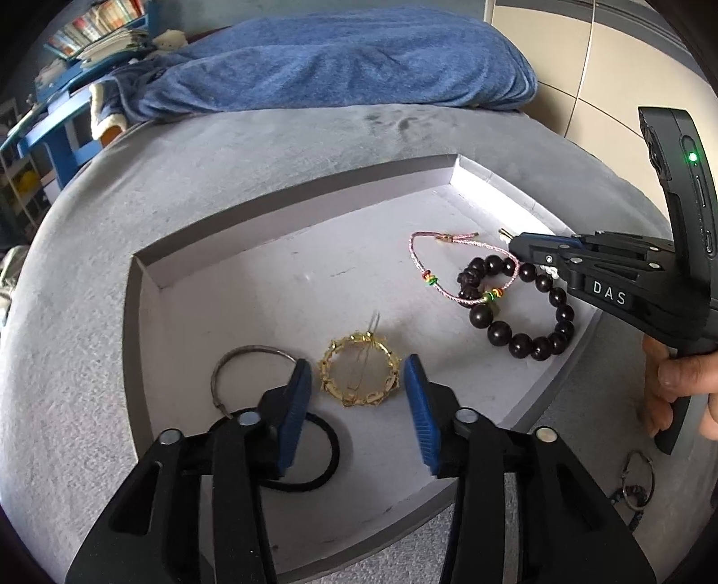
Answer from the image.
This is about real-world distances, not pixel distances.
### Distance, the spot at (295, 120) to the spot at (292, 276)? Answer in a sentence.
distance from the spot at (295, 120) to the spot at (292, 276) is roughly 41.0 centimeters

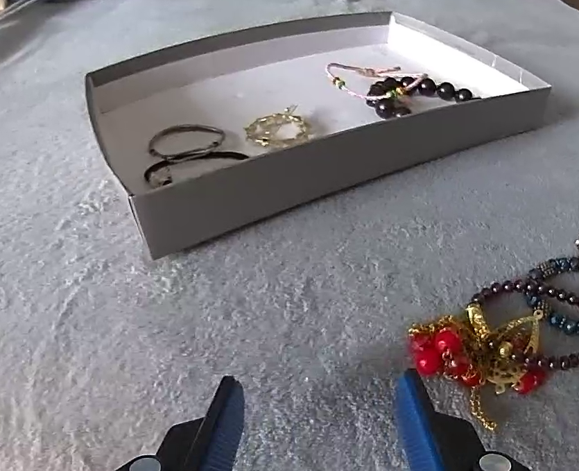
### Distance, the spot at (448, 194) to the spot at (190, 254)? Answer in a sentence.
distance from the spot at (448, 194) to the spot at (190, 254) is roughly 13.5 centimeters

